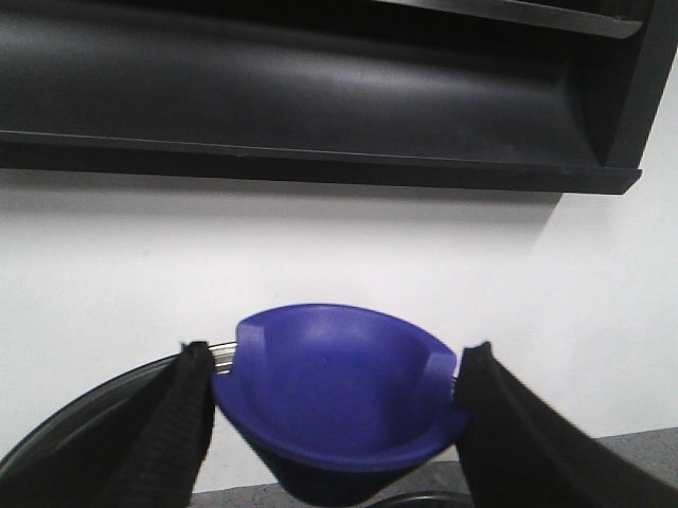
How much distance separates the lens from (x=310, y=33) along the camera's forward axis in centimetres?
35.9

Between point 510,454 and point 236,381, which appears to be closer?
point 510,454

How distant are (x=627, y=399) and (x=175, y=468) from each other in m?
0.634

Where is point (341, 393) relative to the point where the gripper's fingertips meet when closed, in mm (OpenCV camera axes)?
(1, 9, 21)

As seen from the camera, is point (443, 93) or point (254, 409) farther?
point (443, 93)

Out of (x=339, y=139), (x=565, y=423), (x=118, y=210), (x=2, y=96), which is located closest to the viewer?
(x=565, y=423)

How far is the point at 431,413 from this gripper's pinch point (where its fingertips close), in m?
0.025

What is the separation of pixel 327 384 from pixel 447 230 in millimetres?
346

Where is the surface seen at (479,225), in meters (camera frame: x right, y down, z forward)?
(0.127, -0.006, 0.475)

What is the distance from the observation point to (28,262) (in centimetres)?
37.3

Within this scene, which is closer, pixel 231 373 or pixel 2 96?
pixel 231 373

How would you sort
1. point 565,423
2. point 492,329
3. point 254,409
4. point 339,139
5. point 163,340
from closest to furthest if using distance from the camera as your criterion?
point 565,423 → point 254,409 → point 339,139 → point 163,340 → point 492,329

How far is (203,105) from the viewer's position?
33.3cm

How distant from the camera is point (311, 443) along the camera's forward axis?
121mm

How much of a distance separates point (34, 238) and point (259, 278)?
16.2 cm

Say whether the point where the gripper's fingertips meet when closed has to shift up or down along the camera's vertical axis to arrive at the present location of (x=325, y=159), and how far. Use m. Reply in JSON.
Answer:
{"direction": "up", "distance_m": 0.082}

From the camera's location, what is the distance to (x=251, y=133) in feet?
1.111

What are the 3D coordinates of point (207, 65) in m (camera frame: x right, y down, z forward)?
(-0.086, -0.108, 0.339)

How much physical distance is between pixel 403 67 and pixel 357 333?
28.1 cm

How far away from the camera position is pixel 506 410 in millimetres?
88

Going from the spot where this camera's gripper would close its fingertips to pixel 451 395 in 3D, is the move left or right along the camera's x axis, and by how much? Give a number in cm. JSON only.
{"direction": "right", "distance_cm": 2.6}

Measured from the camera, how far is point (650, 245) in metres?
0.536

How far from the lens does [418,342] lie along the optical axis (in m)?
0.142

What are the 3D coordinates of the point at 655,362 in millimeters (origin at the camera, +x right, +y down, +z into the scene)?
(352, 145, 589)

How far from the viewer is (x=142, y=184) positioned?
1.252 ft

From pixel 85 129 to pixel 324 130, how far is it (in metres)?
0.147

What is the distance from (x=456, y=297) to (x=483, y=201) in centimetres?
9.3
